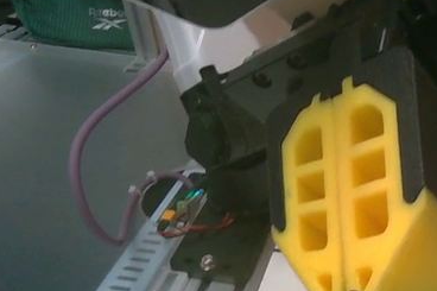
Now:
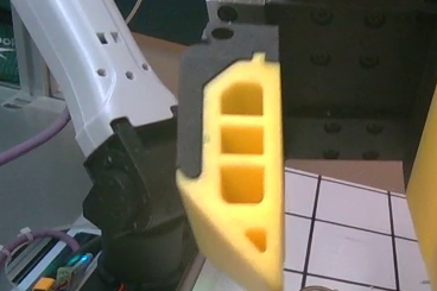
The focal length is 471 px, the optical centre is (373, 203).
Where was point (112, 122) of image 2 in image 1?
[201, 70]
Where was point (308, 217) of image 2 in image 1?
hidden
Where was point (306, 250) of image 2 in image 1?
hidden
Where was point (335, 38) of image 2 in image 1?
moved
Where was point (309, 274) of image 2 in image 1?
hidden
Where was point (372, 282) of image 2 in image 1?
out of view
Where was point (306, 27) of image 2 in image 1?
moved
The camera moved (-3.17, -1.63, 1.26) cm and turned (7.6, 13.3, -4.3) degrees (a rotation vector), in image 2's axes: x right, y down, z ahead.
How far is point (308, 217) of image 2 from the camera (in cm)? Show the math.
In image 1: hidden, so can't triangulate
Depth by eye: about 56.4 cm
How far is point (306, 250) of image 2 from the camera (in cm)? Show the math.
In image 1: hidden, so can't triangulate
Depth by eye: about 51.4 cm
